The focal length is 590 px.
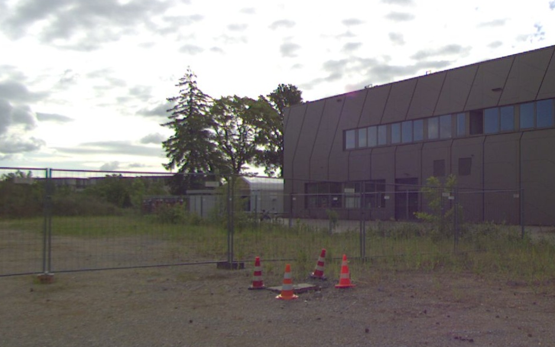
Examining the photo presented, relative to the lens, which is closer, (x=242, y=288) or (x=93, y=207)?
(x=242, y=288)

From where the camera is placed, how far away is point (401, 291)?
9304mm

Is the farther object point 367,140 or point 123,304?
point 367,140

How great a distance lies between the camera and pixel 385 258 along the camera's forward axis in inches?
568

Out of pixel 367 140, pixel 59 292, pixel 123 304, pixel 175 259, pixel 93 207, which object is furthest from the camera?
pixel 93 207

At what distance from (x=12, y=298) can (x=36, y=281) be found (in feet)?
3.03

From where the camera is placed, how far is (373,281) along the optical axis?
10292mm

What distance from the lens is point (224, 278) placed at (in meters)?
11.1

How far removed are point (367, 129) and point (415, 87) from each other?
725 cm

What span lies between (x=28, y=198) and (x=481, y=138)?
49.7 metres

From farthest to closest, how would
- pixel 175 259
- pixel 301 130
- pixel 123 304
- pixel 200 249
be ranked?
pixel 301 130 → pixel 200 249 → pixel 175 259 → pixel 123 304

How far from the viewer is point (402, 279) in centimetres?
1067

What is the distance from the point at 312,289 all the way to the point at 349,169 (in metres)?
37.8

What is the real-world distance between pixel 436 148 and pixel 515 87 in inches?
277

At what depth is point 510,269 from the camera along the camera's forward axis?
1278 cm

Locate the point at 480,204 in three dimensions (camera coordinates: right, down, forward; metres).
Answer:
(12.66, 1.80, 35.20)

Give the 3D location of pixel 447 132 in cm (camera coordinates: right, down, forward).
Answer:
(1215, -290, 4085)

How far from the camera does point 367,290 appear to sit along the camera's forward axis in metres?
9.38

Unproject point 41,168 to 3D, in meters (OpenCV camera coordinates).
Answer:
(-4.18, -0.06, 11.45)

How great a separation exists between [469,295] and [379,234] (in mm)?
14670

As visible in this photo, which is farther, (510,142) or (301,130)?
(301,130)

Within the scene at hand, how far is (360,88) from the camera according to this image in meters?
45.4

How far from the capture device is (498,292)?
905 centimetres
